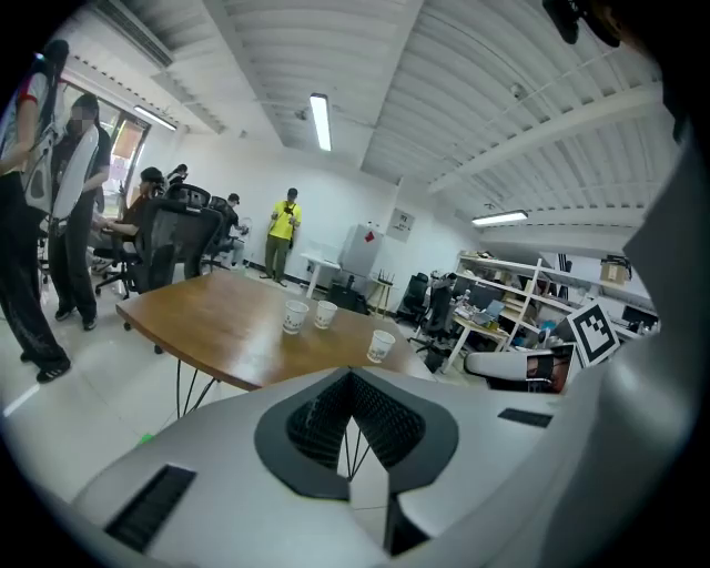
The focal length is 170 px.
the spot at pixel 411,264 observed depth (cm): 352
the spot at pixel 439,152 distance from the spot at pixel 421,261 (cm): 217
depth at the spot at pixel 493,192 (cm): 230
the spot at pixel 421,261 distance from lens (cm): 355
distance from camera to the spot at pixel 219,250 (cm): 214
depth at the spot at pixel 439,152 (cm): 206
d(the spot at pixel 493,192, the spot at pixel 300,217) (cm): 362
